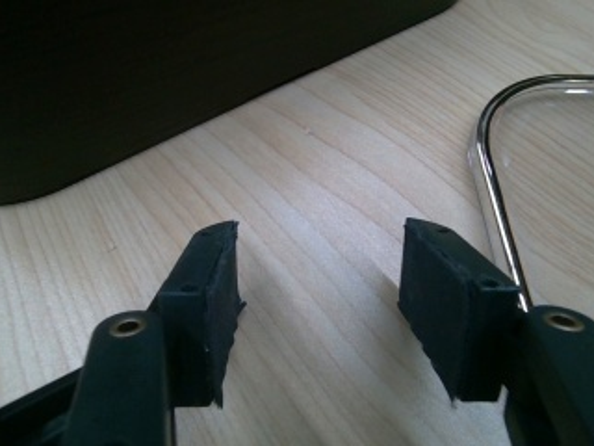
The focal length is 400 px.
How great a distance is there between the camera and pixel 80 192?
12.6cm

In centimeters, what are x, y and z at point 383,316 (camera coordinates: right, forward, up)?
(2.3, 10.7, -2.5)

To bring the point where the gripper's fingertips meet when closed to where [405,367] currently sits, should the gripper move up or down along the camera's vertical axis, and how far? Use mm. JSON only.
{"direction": "down", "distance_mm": 29}

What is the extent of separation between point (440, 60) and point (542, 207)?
7.3 centimetres

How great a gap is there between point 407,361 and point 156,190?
0.089 m

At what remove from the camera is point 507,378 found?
67 mm

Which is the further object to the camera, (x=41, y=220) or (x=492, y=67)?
(x=492, y=67)

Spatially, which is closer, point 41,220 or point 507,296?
point 507,296

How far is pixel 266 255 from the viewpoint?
11.6cm

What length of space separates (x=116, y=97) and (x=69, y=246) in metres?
0.045

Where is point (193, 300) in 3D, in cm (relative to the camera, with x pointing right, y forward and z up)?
(-1.6, 6.3, -1.2)

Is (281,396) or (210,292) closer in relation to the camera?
(210,292)

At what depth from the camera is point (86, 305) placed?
10.7 centimetres

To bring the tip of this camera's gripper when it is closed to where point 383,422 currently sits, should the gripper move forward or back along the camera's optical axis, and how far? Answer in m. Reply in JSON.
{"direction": "back", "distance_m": 0.019}

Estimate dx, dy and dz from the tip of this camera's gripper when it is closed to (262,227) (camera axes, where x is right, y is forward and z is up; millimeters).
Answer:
(-16, 8, 5)

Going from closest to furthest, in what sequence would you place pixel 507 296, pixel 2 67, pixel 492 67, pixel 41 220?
pixel 507 296 → pixel 2 67 → pixel 41 220 → pixel 492 67

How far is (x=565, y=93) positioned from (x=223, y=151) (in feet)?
0.422

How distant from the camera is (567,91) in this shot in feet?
0.504

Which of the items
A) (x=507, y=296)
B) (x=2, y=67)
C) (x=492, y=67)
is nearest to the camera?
(x=507, y=296)

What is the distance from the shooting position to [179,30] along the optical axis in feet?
0.362

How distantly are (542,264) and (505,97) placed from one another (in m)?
0.065

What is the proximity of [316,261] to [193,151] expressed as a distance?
2.25 inches

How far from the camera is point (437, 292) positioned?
76mm

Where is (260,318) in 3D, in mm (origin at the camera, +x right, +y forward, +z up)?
(-10, 106, -25)

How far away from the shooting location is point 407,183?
13.0 cm

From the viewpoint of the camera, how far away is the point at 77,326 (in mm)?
104

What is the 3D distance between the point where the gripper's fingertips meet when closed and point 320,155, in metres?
0.037
